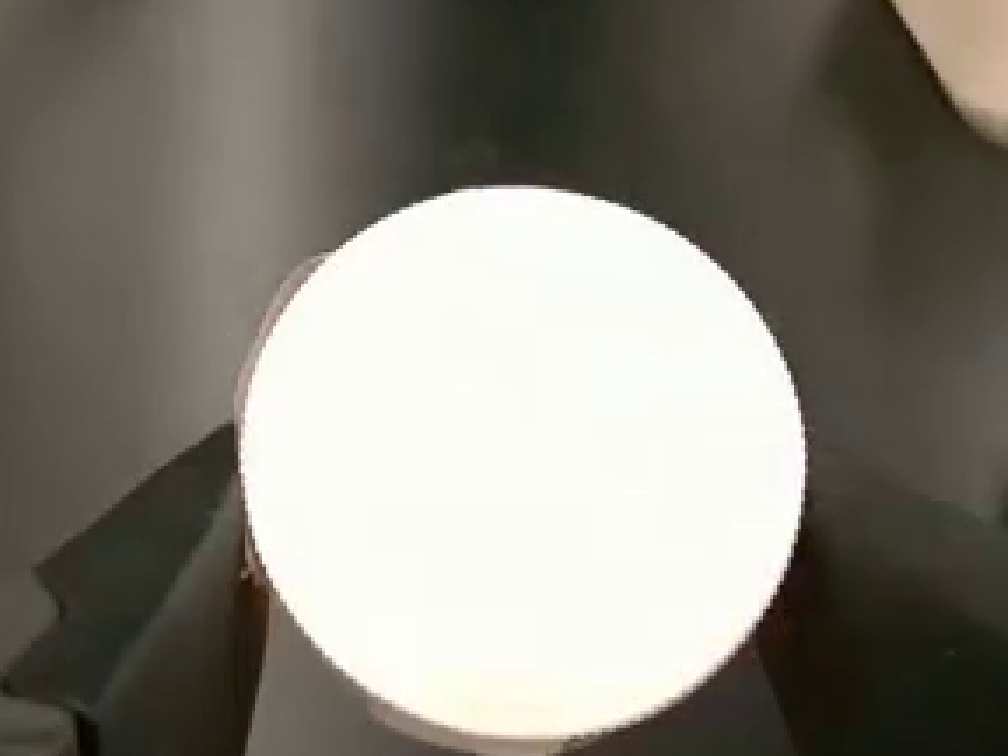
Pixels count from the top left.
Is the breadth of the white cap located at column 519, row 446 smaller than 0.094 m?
yep
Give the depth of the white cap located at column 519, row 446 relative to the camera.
The camera is 0.089 m from the white cap located at column 519, row 446.
